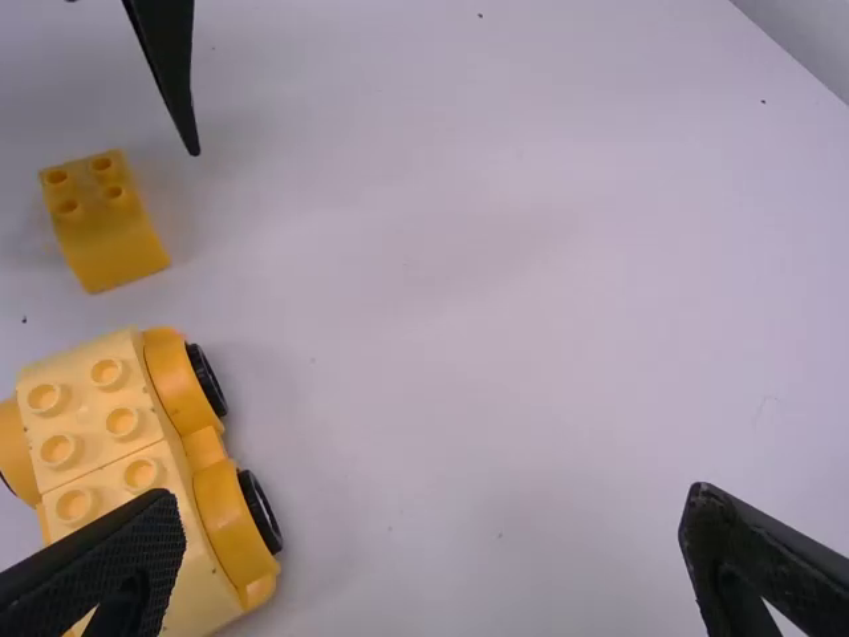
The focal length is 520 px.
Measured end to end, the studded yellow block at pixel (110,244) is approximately 5.3 centimetres.
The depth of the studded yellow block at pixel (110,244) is 19.3 centimetres.
